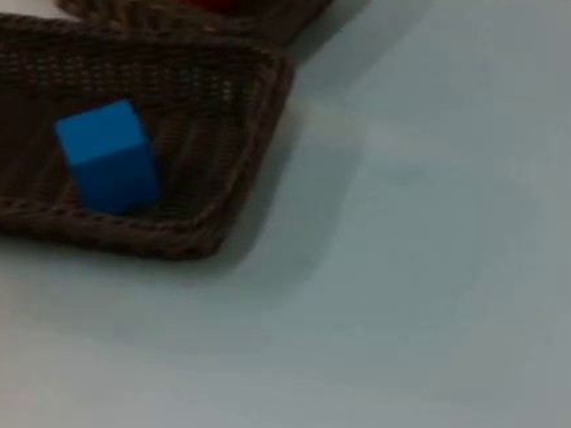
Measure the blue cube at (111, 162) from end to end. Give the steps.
Actual size ≈ 6.9 cm
Opposite edges: (93, 109), (128, 209)
Size in pixels = √((128 − 93)² + (209 − 109)²) = 106 px
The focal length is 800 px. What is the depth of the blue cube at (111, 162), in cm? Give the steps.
Depth = focal length × actual size ÷ size in pixels = 800 × 6.9 ÷ 106 = 52.1 cm
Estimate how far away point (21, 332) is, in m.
0.499
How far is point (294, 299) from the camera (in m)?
0.505
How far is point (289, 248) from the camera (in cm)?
53.5
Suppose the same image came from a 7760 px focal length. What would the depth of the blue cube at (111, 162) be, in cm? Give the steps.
Depth = focal length × actual size ÷ size in pixels = 7760 × 6.9 ÷ 106 = 505.1 cm
